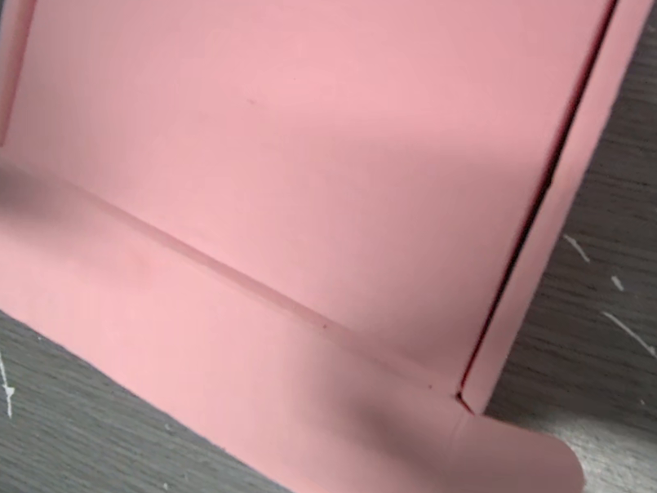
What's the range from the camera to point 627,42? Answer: 9.6 centimetres
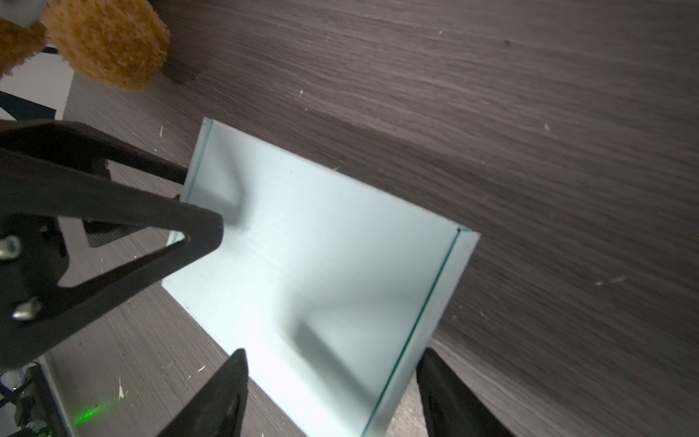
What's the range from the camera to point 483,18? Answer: 12.1 centimetres
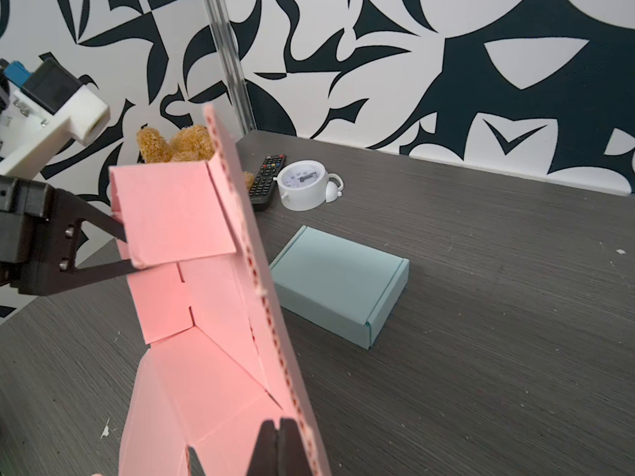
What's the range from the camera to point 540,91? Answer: 52.8 centimetres
